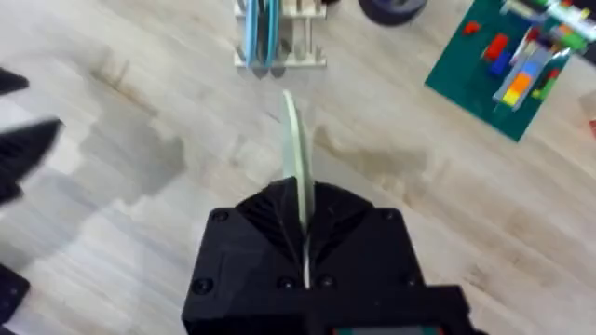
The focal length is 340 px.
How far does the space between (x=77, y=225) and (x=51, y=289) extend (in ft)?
0.317

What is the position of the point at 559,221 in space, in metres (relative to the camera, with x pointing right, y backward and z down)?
(0.373, -0.493, 0.086)

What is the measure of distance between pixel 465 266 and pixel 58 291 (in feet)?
1.890

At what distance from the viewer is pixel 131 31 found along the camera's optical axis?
476mm

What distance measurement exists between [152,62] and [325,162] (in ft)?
0.920

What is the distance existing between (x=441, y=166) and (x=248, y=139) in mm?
279

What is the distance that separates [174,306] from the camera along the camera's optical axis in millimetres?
479

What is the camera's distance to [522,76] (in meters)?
0.416

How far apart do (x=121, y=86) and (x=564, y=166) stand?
643mm

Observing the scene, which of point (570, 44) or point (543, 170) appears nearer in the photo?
point (570, 44)

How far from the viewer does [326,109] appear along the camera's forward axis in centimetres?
48.3

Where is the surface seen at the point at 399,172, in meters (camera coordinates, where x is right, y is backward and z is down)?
(0.139, -0.486, 0.014)

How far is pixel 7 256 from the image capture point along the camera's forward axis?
1.552 feet

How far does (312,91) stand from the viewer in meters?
0.483

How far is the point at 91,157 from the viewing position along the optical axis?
0.476 metres

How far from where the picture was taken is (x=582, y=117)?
1.617 feet

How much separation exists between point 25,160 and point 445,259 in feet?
1.607

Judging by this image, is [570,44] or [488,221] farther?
[488,221]

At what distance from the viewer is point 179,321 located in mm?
477

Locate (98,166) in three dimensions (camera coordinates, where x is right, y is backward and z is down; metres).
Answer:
(-0.285, -0.476, 0.005)
